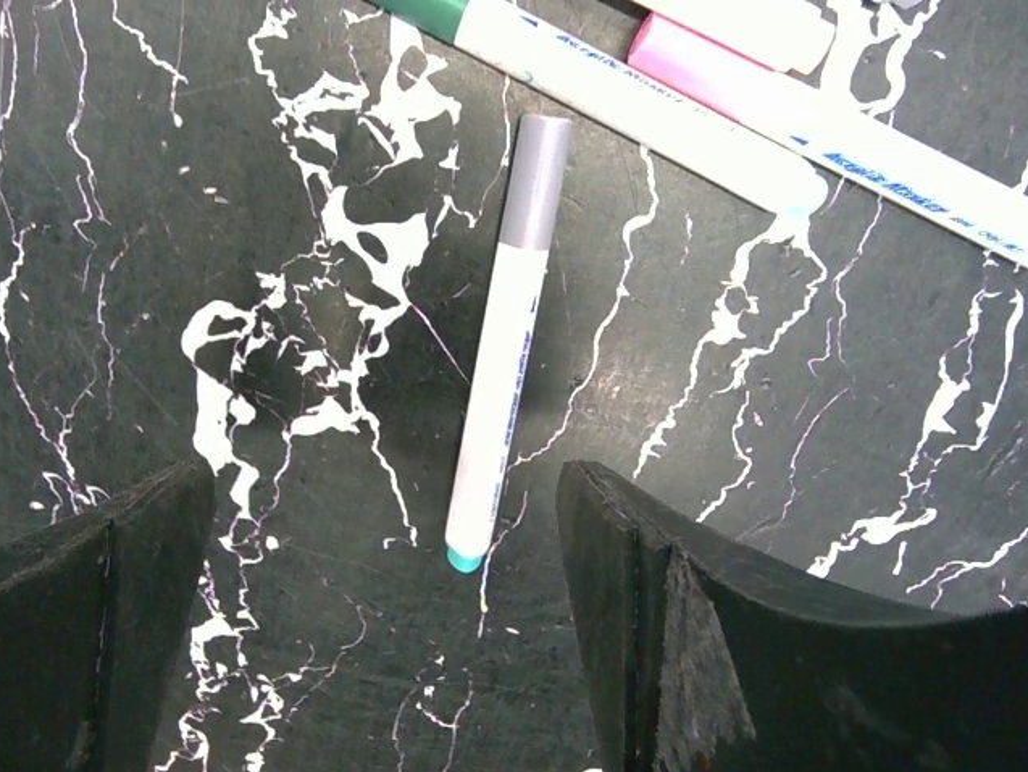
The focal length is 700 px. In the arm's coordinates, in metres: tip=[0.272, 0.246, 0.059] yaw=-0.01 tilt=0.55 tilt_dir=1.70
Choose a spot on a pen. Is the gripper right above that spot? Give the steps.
Pen: at (543, 44)
Going straight down, the gripper lands at: (402, 401)
Gap right in the picture: about 0.033 m
Gap up in the picture: about 0.088 m
Picture right, in the arm's axes = (cos(yaw), sin(yaw)) = (cos(-0.01), sin(-0.01)) = (1.000, -0.010)
Picture up, in the arm's axes = (-sin(yaw), cos(yaw)) = (0.010, 1.000)
Move = gap right * picture right + gap up * picture up = 0.033 * (1.000, -0.010) + 0.088 * (0.010, 1.000) = (0.034, 0.088) m
Goal = tip + move = (0.272, 0.246) + (0.034, 0.088) = (0.306, 0.334) m
Length of the move = sqrt(0.034^2 + 0.088^2) = 0.094 m
Lined up (within 0.02 m)? 0.094 >= 0.02, so no
